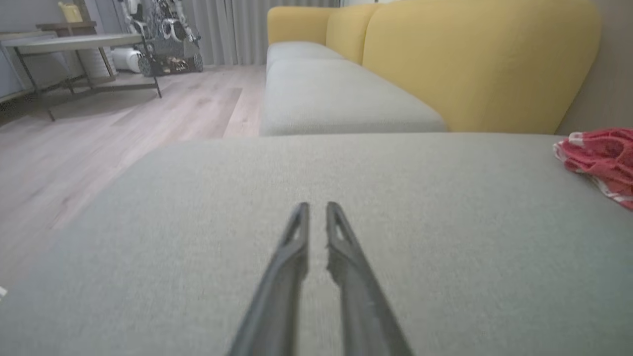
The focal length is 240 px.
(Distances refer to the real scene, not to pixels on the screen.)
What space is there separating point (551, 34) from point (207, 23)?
12.068 feet

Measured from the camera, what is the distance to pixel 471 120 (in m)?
0.702

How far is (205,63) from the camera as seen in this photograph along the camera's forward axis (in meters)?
3.322

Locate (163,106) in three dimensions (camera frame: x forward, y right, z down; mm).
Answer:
(1790, -1151, -622)

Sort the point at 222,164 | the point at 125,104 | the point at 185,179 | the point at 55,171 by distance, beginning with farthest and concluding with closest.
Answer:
the point at 125,104
the point at 55,171
the point at 222,164
the point at 185,179

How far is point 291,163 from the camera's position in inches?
15.04

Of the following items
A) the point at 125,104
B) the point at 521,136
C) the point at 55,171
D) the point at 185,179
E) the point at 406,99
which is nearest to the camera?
the point at 185,179

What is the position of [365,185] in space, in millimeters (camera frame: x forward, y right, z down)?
(331, 67, -4)

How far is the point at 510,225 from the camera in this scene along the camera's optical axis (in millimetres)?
275

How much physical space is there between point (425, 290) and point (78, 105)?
2584 mm

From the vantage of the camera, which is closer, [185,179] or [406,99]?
[185,179]

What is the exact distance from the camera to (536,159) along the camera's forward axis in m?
0.405

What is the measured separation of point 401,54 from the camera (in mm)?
1057

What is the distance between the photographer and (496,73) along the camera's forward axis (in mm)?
612

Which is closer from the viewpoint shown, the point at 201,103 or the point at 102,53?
the point at 201,103

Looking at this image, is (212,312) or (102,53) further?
(102,53)

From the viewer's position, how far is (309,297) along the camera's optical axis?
0.685 ft

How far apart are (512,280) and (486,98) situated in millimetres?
611

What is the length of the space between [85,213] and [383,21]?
1.459m

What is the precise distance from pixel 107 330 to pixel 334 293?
7.39 inches

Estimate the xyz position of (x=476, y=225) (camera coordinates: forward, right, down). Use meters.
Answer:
(0.275, 0.185, 0.043)

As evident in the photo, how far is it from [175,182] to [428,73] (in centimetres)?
90.4

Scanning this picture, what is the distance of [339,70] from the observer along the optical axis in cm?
113.9
